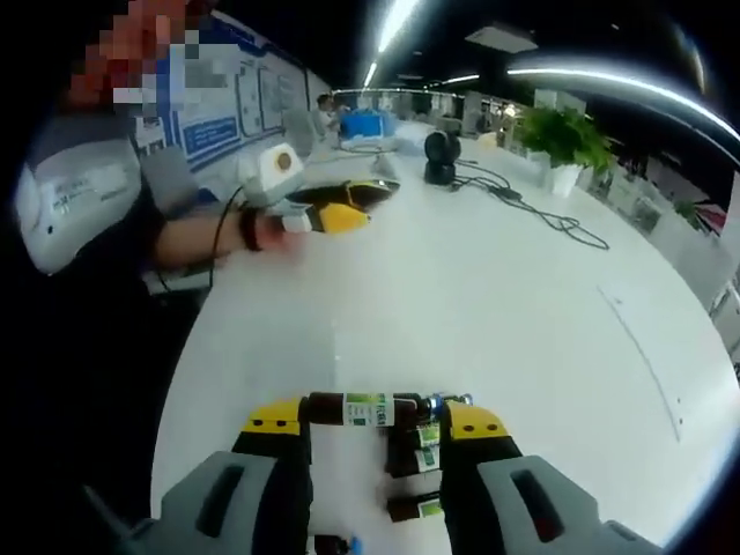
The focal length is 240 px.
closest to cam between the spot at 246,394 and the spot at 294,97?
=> The spot at 246,394
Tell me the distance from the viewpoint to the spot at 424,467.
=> About 5.0 inches
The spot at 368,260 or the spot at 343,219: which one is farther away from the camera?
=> The spot at 368,260
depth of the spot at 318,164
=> About 30.1 inches
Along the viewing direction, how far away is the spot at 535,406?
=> About 6.6 inches
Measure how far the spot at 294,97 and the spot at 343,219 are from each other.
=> About 203.8 inches
